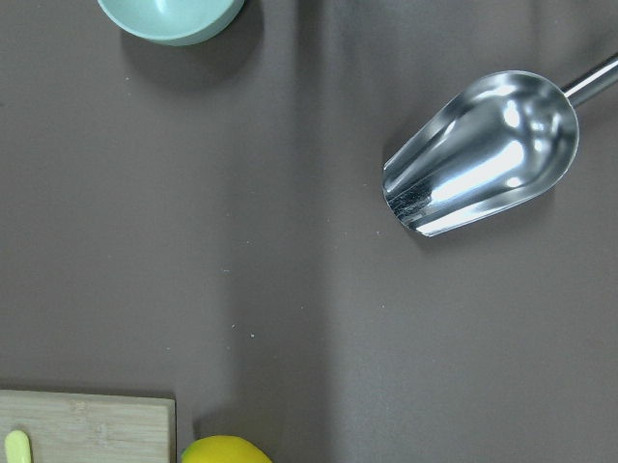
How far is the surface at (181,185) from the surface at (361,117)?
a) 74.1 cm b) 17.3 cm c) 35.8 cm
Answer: b
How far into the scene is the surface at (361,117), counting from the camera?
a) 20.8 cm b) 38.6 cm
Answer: b
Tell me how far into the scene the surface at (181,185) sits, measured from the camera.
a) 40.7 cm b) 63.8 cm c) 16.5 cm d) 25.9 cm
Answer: a
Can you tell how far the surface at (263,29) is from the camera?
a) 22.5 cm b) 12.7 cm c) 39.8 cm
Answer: c
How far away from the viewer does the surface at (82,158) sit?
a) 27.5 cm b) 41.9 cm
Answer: b
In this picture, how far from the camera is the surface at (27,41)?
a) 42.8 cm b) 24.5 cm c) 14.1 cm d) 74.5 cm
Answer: a
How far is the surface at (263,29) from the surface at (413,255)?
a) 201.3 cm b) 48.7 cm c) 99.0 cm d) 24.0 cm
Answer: d
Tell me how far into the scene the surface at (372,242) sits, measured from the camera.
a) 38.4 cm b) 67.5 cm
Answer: a
